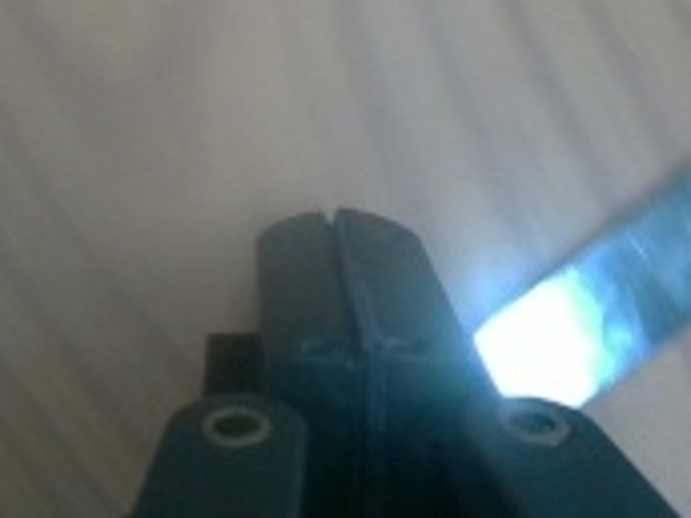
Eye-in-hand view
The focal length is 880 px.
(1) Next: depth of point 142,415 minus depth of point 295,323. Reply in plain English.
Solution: How much farther point 142,415 is than point 295,323 from the camera: 3.0 cm.
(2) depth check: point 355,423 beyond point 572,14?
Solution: no
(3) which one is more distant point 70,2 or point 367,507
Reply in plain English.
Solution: Measured from the camera, the farther of point 70,2 and point 367,507 is point 70,2.
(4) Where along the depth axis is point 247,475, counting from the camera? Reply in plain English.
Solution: The range from the camera to point 247,475 is 6.5 cm.
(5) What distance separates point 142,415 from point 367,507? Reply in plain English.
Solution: The 3D distance between point 142,415 and point 367,507 comes to 4.2 cm.
